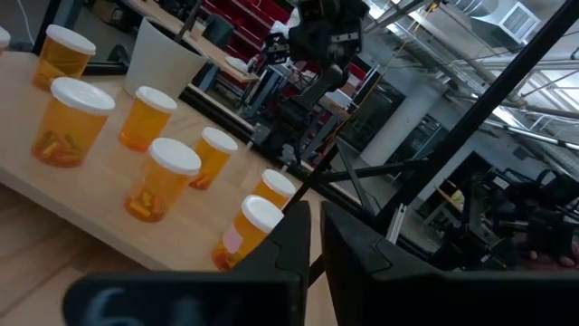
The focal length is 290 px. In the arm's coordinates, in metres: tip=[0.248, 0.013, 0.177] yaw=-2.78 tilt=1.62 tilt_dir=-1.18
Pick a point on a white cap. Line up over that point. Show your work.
White cap: pixel (172, 153)
Spot straight below the gripper: below the image
Gap right in the image: about -0.085 m
Gap up in the image: about 0.143 m
Image right, in the arm's axes = (cos(yaw), sin(yaw)) = (cos(-2.78), sin(-2.78)) = (-0.935, -0.354)
Image up, in the arm's axes = (-sin(yaw), cos(yaw)) = (0.354, -0.935)
Move = gap right * image right + gap up * image up = -0.085 * (-0.935, -0.354) + 0.143 * (0.354, -0.935) = (0.130, -0.104) m
New position = tip + move = (0.248, 0.013) + (0.130, -0.104) = (0.378, -0.091) m
Distance to move = sqrt(0.130^2 + (-0.104)^2) = 0.166 m
Lined up before moving (within 0.02 m)? 0.166 >= 0.02, so no
